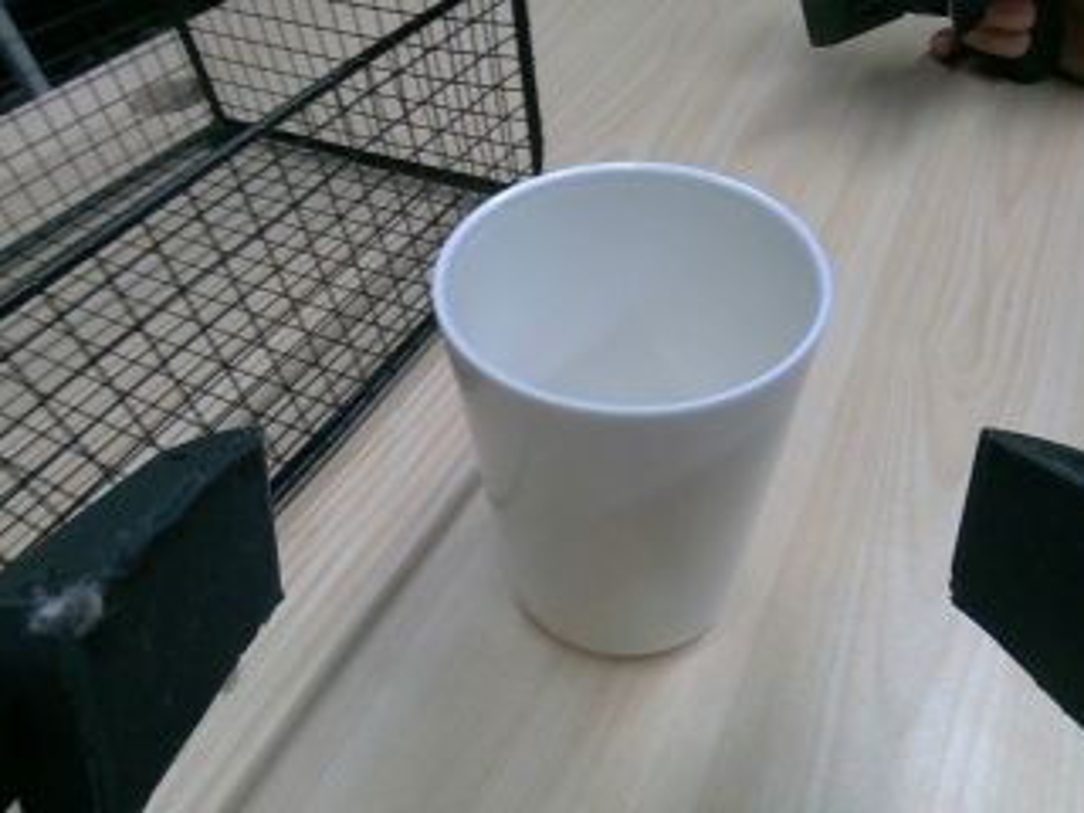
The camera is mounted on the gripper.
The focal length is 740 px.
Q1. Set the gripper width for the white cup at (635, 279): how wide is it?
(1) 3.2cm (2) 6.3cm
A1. 2

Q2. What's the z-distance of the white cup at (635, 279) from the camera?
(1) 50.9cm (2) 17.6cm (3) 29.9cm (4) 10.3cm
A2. 2

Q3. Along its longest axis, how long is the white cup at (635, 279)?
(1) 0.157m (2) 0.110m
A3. 2

